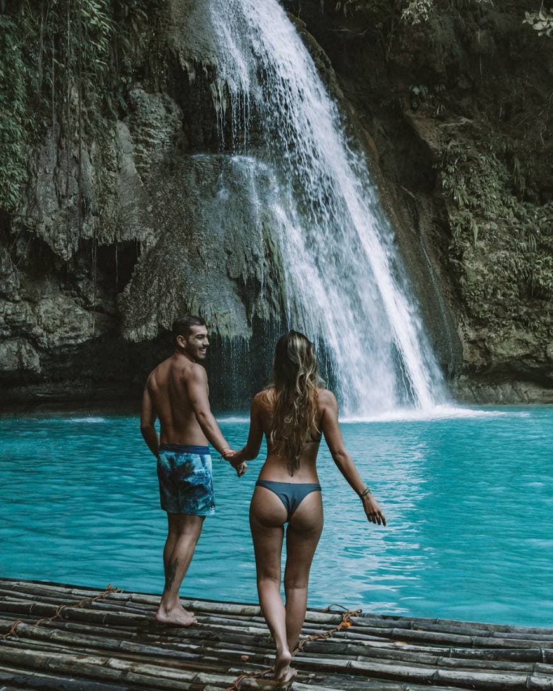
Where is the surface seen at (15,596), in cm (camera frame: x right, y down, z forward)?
(-151, 145, 451)

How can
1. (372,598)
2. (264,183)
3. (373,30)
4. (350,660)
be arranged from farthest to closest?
(373,30)
(264,183)
(372,598)
(350,660)

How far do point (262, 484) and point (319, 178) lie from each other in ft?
47.9

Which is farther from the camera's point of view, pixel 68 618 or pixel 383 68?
pixel 383 68

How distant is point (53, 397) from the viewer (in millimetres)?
17406

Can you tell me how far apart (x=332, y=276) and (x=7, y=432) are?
7.38m

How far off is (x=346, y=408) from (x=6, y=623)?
1264 centimetres

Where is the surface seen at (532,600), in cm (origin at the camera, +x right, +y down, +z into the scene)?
(172, 171, 523)

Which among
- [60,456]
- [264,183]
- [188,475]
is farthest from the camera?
[264,183]

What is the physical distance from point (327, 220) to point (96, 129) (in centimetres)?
526

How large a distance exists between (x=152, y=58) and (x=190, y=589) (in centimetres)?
1400

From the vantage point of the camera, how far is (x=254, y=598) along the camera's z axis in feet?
17.7

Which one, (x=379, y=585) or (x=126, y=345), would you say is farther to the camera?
(x=126, y=345)

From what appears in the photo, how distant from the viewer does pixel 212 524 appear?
7336mm

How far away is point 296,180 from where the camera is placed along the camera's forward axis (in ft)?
56.6

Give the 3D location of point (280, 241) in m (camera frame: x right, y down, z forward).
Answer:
(0.09, -2.16, 16.20)

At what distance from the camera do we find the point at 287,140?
17484mm

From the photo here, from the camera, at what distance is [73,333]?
16.0m

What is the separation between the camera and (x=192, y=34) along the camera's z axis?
16844 mm

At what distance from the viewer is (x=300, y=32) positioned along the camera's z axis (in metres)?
18.7

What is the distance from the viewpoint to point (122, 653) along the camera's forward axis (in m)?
3.74

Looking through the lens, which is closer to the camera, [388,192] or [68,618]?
[68,618]

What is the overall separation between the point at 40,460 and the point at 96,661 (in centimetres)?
757
